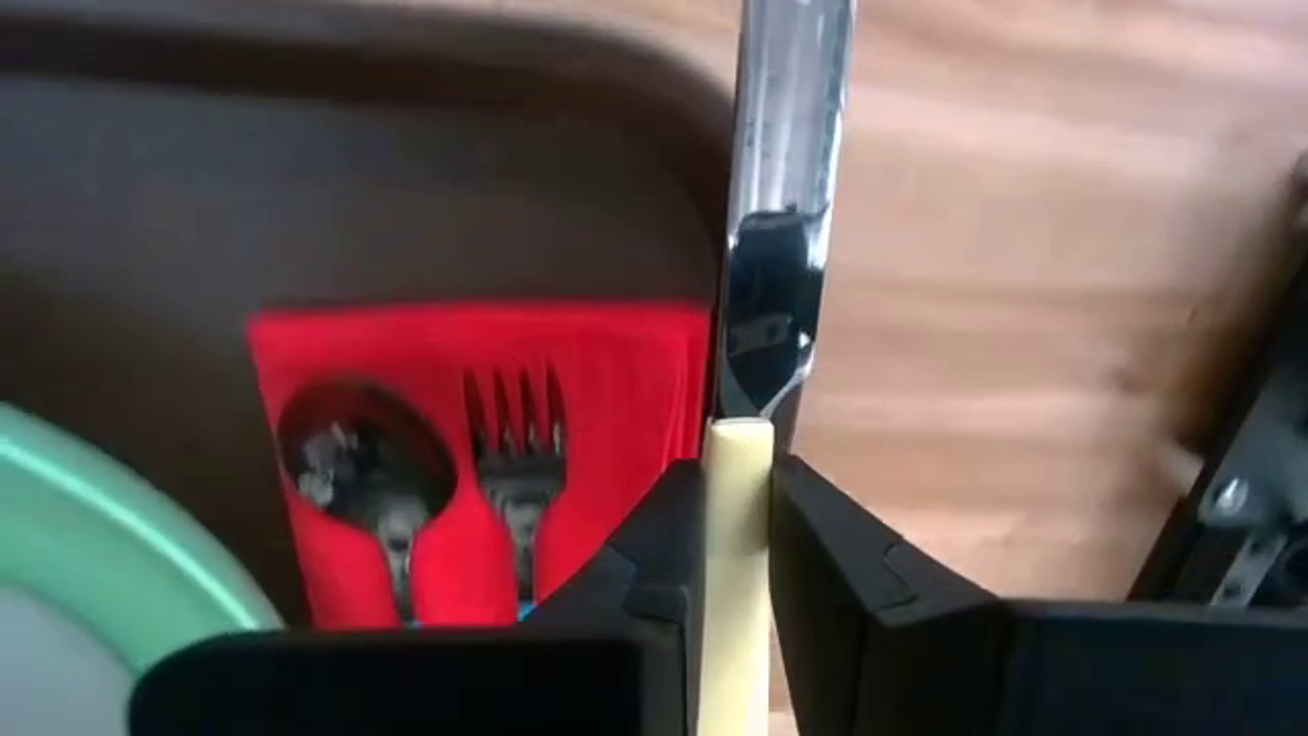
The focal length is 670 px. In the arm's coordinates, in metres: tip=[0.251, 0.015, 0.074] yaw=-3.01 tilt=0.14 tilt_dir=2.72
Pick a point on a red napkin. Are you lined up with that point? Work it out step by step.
Red napkin: at (624, 350)
Going straight down, the gripper lands at: (669, 315)
Offset right in the image ~ -0.013 m
Offset up in the image ~ -0.007 m
Image right, in the arm's axes = (cos(yaw), sin(yaw)) = (cos(-3.01), sin(-3.01)) = (-0.991, -0.131)
Image up, in the arm's axes = (-sin(yaw), cos(yaw)) = (0.131, -0.991)
Move = offset right * image right + offset up * image up = -0.013 * (-0.991, -0.131) + (-0.007) * (0.131, -0.991) = (0.012, 0.009) m
New position = tip + move = (0.251, 0.015) + (0.012, 0.009) = (0.263, 0.024) m
Length of the move = sqrt(0.012**2 + 0.009**2) = 0.015 m
Lined up (within 0.02 m)? 0.015 < 0.02, so yes
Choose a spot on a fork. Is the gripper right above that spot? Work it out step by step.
Fork: at (520, 458)
Going straight down, the gripper lands at: (669, 315)
Offset right in the image ~ -0.043 m
Offset up in the image ~ -0.039 m
Image right, in the arm's axes = (cos(yaw), sin(yaw)) = (cos(-3.01), sin(-3.01)) = (-0.991, -0.131)
Image up, in the arm's axes = (-sin(yaw), cos(yaw)) = (0.131, -0.991)
Move = offset right * image right + offset up * image up = -0.043 * (-0.991, -0.131) + (-0.039) * (0.131, -0.991) = (0.038, 0.044) m
New position = tip + move = (0.251, 0.015) + (0.038, 0.044) = (0.289, 0.059) m
Length of the move = sqrt(0.038**2 + 0.044**2) = 0.058 m
Lined up (within 0.02 m)? 0.058 >= 0.02, so no
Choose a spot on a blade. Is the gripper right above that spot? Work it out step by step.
Blade: at (791, 82)
Going straight down, the gripper lands at: (669, 315)
Offset right in the image ~ 0.008 m
Offset up in the image ~ 0.060 m
Image right, in the arm's axes = (cos(yaw), sin(yaw)) = (cos(-3.01), sin(-3.01)) = (-0.991, -0.131)
Image up, in the arm's axes = (-sin(yaw), cos(yaw)) = (0.131, -0.991)
Move = offset right * image right + offset up * image up = 0.008 * (-0.991, -0.131) + 0.060 * (0.131, -0.991) = (0.000, -0.061) m
New position = tip + move = (0.251, 0.015) + (0.000, -0.061) = (0.251, -0.046) m
Length of the move = sqrt(0.000**2 + (-0.061)**2) = 0.061 m
Lined up (within 0.02 m)? 0.061 >= 0.02, so no
